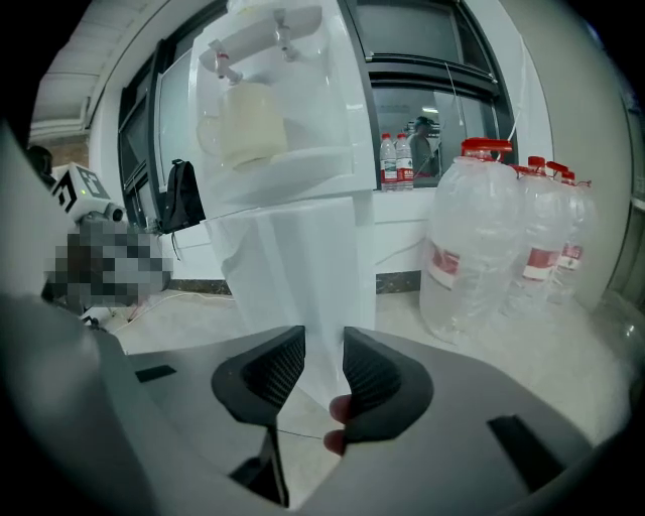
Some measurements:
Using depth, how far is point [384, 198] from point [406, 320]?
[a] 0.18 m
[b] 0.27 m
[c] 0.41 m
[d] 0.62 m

c

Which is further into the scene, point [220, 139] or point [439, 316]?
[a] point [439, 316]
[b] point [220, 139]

a

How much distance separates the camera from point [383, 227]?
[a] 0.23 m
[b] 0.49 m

b

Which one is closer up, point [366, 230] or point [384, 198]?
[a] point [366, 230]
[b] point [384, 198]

a

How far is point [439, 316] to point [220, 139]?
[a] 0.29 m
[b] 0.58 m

b

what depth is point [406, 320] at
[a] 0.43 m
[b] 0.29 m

a

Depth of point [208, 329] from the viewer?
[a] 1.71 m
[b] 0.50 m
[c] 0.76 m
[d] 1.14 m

b

